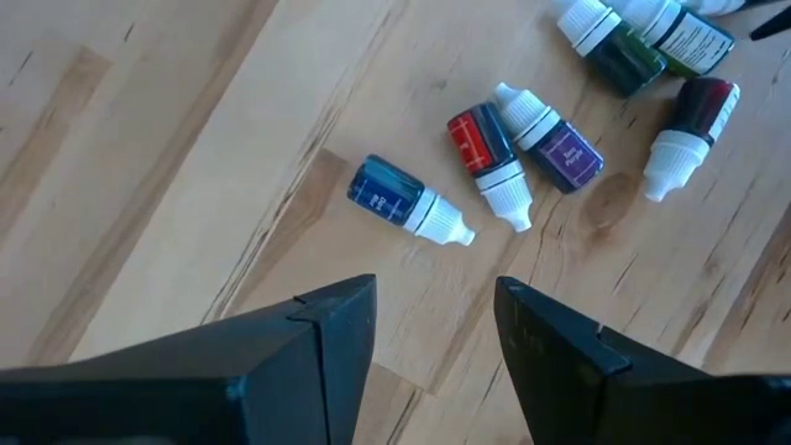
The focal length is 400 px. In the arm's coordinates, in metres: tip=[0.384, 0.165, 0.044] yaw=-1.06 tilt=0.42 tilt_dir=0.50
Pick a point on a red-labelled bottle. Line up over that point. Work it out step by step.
Red-labelled bottle: at (476, 129)
Spot straight below the gripper: (430, 277)
Error right in the picture: about 0.016 m
Error up in the picture: about 0.055 m
Picture right, in the arm's axes = (cos(yaw), sin(yaw)) = (cos(-1.06), sin(-1.06)) = (0.489, -0.872)
Picture up, in the arm's axes = (-sin(yaw), cos(yaw)) = (0.872, 0.489)
Move = error right * picture right + error up * picture up = 0.016 * (0.489, -0.872) + 0.055 * (0.872, 0.489) = (0.056, 0.013) m
Goal = tip + move = (0.384, 0.165) + (0.056, 0.013) = (0.440, 0.178) m
Distance to move = sqrt(0.056^2 + 0.013^2) = 0.057 m
Already lined up (within 0.02 m)? 0.057 >= 0.02, so no
